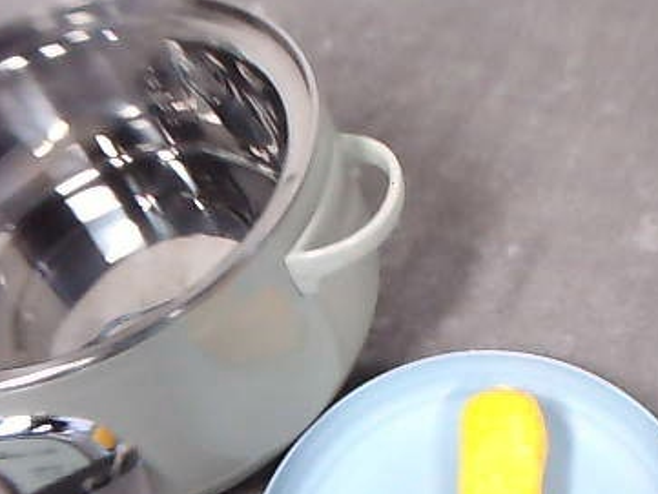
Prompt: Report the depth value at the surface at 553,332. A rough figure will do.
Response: 16 inches

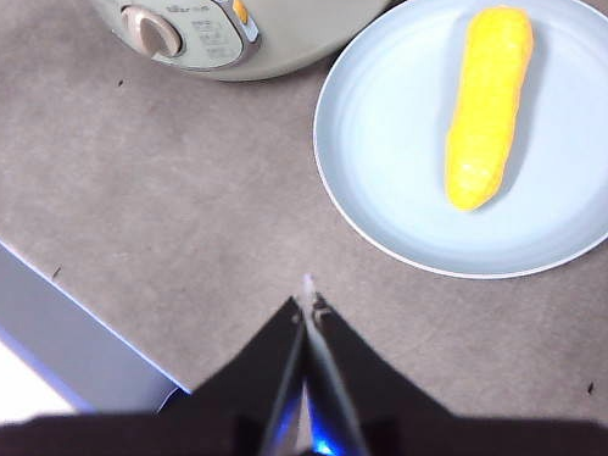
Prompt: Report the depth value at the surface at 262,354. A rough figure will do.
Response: 4 inches

